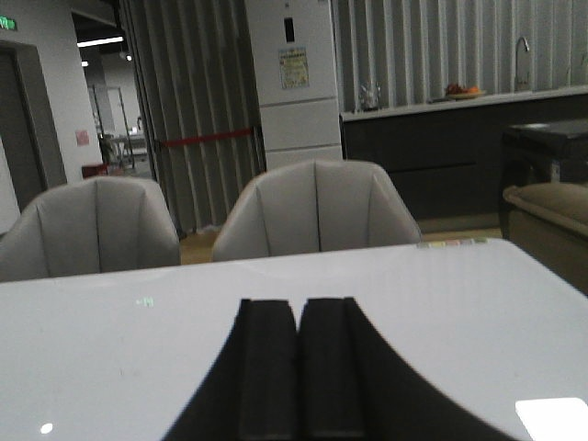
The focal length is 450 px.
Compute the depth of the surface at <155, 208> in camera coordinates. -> I'd say 1178 millimeters.
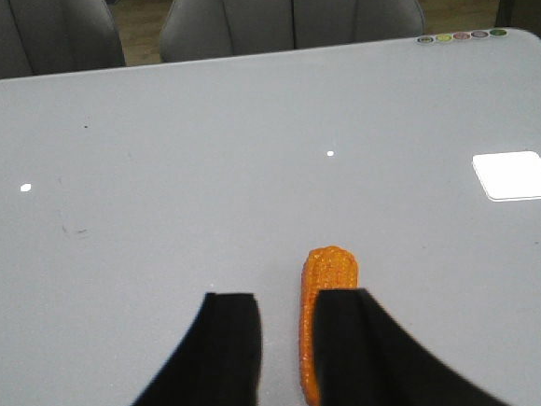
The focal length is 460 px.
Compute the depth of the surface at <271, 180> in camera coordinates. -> I'd say 525 millimeters.
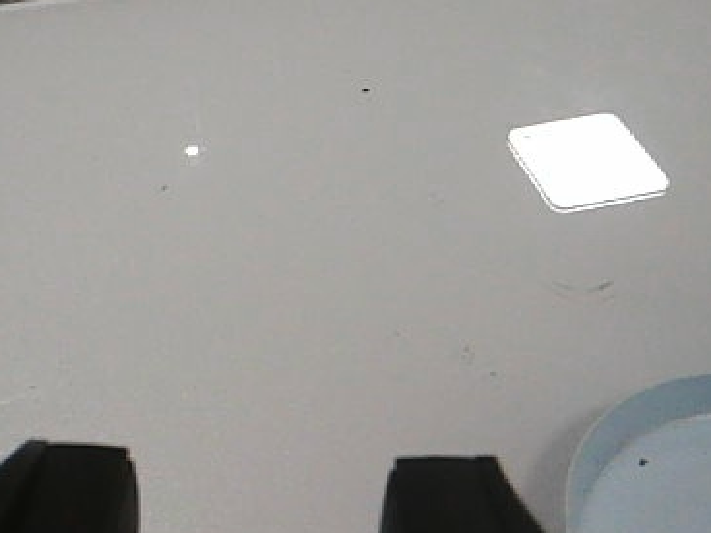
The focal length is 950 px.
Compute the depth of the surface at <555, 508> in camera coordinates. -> I'd say 427 millimeters.
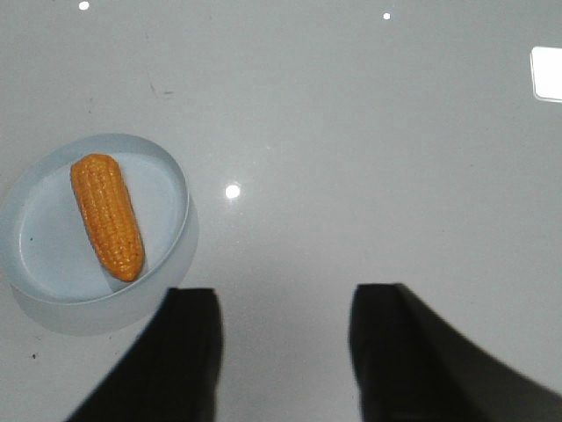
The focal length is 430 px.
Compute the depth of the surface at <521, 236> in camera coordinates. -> I'd say 408 millimeters.
